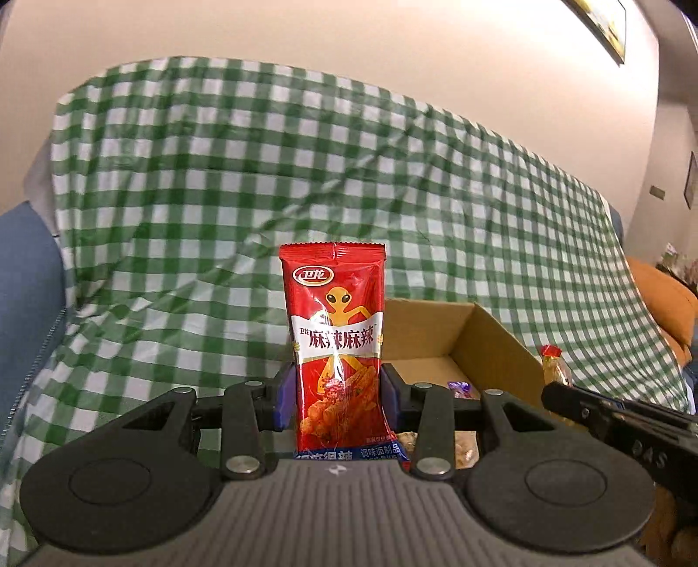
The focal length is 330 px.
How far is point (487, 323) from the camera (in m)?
0.450
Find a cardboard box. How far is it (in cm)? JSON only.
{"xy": [439, 343], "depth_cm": 49.5}
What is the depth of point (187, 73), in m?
0.439
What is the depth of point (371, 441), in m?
0.144
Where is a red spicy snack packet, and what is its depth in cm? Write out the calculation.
Position in the image: (333, 282)
Endpoints: (295, 355), (380, 347)
Apparent size = sqrt((380 - 295)^2 + (355 - 347)^2) = 85 px
Actual size: about 4.2 cm
Distance = focal length * actual size / apparent size = 330 * 4.2 / 85 = 16.3 cm
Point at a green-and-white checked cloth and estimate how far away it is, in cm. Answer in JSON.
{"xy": [187, 166], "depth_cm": 47.8}
